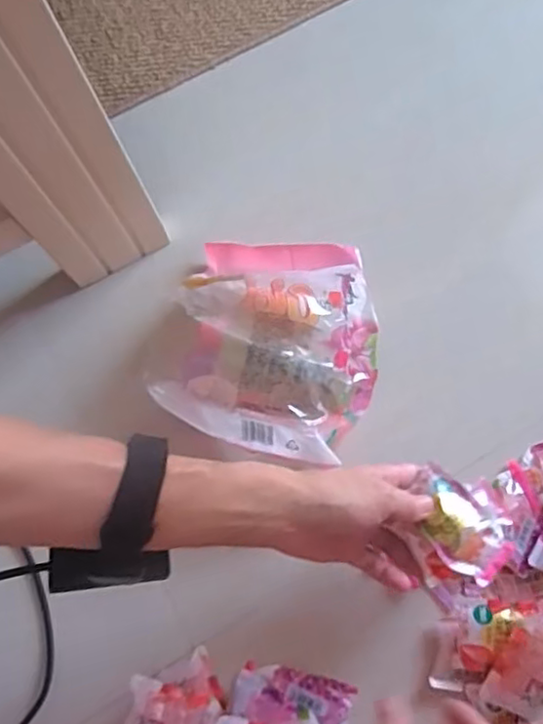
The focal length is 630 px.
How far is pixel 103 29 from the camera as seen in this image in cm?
70.4

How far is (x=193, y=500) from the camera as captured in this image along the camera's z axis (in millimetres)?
370

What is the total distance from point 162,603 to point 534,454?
32.6cm

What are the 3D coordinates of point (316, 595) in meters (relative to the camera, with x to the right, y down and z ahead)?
(0.037, 0.185, 0.512)

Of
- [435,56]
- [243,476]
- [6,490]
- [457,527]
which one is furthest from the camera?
[435,56]

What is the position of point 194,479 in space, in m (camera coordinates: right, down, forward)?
(-0.043, 0.067, 0.374)

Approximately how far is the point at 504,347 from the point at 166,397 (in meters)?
0.30

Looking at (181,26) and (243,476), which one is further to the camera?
(181,26)

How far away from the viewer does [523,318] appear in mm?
566

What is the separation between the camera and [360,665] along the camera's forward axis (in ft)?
1.60

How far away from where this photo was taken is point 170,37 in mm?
688

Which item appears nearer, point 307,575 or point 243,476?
point 243,476

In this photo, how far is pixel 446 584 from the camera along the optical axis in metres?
0.49

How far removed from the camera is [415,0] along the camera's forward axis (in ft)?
2.19

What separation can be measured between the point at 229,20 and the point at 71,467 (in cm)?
56.0

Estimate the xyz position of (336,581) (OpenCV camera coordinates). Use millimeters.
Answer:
(54, 175, 513)

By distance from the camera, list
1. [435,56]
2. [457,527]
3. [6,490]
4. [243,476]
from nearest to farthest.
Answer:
[6,490]
[243,476]
[457,527]
[435,56]

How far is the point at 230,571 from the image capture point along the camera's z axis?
526 mm

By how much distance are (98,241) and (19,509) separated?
1.003ft

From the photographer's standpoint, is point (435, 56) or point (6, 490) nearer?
point (6, 490)

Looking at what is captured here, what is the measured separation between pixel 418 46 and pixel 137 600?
0.60 metres

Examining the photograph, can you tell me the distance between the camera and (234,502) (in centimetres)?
37.9

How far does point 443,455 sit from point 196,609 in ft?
0.77
